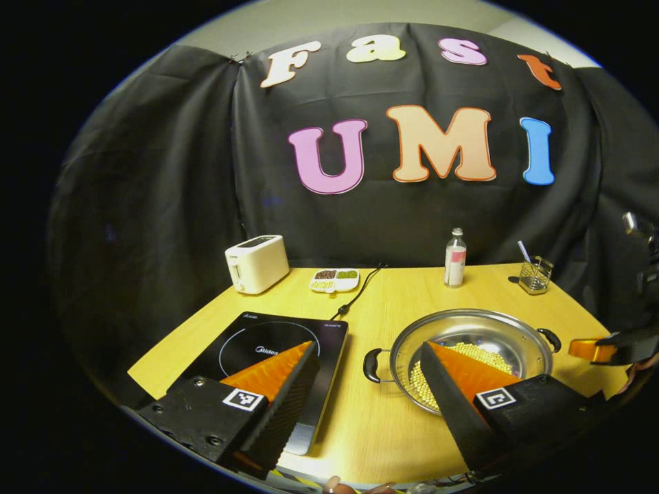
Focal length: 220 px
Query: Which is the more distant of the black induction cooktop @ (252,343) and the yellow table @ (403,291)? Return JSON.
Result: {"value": "yellow table"}
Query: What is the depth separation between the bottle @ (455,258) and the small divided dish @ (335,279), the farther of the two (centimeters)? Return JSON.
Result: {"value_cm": 17.4}
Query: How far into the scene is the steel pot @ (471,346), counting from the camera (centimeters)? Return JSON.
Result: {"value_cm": 28.9}
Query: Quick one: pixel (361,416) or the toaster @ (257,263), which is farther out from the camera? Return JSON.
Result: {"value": "toaster @ (257,263)"}
